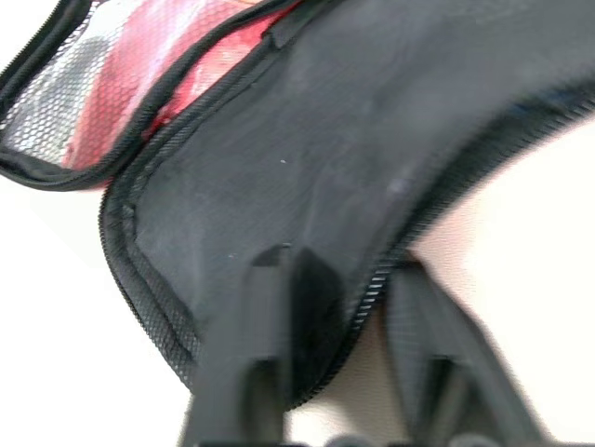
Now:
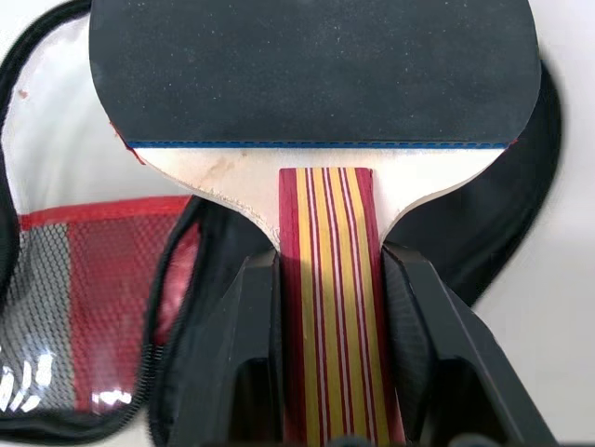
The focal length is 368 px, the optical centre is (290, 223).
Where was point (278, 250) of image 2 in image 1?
moved
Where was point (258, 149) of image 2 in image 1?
out of view
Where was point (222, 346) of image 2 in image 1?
on the gripper
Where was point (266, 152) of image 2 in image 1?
out of view
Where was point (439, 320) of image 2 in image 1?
on the gripper
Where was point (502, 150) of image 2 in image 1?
out of view
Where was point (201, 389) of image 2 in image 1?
on the gripper
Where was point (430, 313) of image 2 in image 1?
on the gripper
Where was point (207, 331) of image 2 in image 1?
on the gripper
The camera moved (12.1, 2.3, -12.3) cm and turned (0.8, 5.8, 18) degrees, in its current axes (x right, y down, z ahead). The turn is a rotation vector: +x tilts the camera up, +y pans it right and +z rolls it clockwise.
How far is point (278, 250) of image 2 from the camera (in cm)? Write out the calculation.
Match in image 1: it moved, so can't triangulate
Estimated depth ≈ 9.1 cm
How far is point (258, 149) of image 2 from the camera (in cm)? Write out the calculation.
Match in image 1: out of view, so can't triangulate
Estimated depth ≈ 10.2 cm
